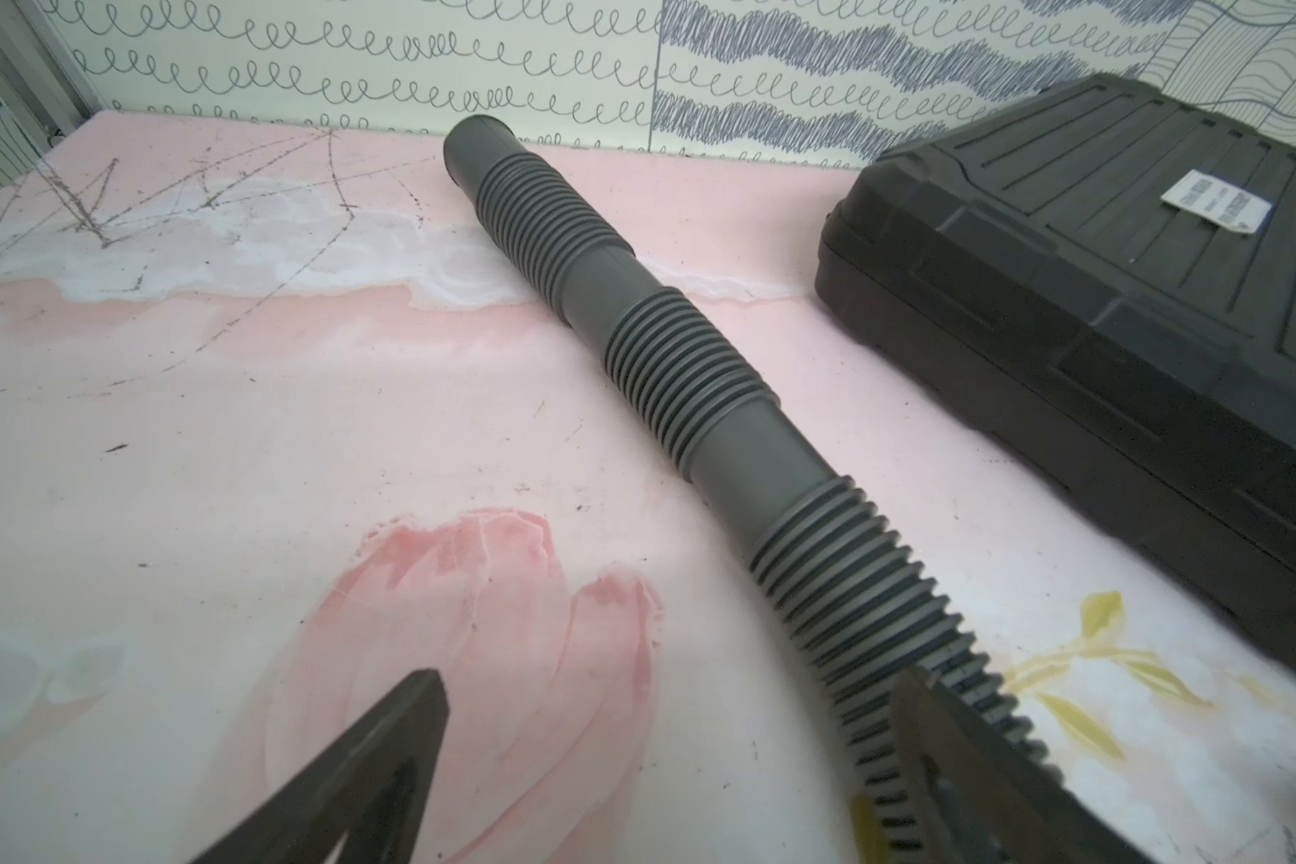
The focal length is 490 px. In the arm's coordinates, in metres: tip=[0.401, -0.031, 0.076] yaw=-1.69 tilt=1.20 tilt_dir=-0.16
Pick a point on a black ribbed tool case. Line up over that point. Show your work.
Black ribbed tool case: at (1145, 343)
Where the gripper would land: (646, 756)
Gap right in the image ≈ 0.172 m
Gap up in the image ≈ 0.109 m
Image right, in the arm's axes = (cos(yaw), sin(yaw)) = (cos(-1.69), sin(-1.69)) = (-0.119, -0.993)
Image up, in the arm's axes = (-sin(yaw), cos(yaw)) = (0.993, -0.119)
Move = gap right × image right + gap up × image up = 0.172 × (-0.119, -0.993) + 0.109 × (0.993, -0.119) = (0.088, -0.184) m
New position = tip + move = (0.401, -0.031) + (0.088, -0.184) = (0.489, -0.215) m
Distance to move = √(0.088² + (-0.184)²) = 0.204 m
Lined up before moving (within 0.02 m)? 0.204 ≥ 0.02, so no
